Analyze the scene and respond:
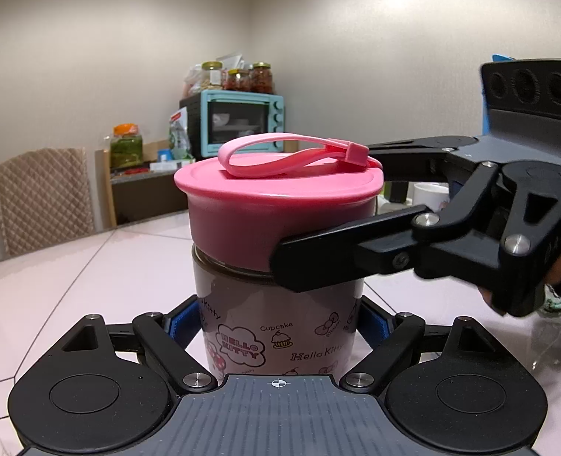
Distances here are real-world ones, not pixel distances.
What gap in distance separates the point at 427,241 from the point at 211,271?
0.071 meters

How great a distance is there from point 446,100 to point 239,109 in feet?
2.810

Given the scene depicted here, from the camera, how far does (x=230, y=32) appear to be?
1250mm

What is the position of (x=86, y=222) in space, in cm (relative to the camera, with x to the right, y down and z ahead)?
(-77.2, -2.6, 90.1)

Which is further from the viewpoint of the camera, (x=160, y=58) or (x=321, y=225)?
(x=160, y=58)

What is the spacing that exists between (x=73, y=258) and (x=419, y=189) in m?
0.585

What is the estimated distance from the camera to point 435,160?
13.6 centimetres

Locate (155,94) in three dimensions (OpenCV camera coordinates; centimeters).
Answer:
(-58.9, -63.0, 109.9)

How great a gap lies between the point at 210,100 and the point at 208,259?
43.15 inches

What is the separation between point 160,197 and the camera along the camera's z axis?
1148 mm

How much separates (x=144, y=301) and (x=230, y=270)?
0.214m

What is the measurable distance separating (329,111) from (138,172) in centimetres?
81.6

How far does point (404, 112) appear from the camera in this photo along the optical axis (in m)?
0.888

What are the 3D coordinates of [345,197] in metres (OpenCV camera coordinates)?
(0.019, -0.009, 0.081)

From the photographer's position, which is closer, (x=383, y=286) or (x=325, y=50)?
(x=383, y=286)

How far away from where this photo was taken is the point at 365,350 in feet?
0.615

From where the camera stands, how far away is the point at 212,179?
9.2 centimetres

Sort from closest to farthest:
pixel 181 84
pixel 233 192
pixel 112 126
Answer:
pixel 233 192, pixel 112 126, pixel 181 84

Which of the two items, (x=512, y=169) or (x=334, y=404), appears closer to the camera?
(x=334, y=404)

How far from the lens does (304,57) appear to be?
3.706ft

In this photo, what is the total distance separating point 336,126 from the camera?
111.4cm

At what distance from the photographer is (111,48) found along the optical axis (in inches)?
34.48

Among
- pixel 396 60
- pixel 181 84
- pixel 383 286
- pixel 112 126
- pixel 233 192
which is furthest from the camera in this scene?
pixel 181 84
